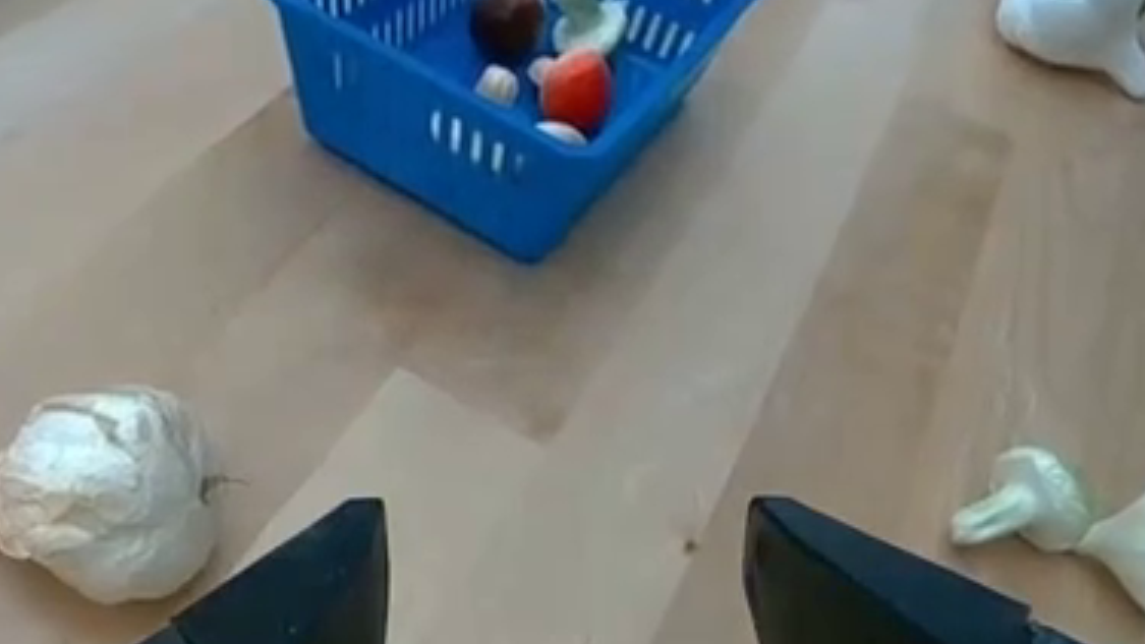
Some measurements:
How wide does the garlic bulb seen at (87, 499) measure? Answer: About 4.5 cm.
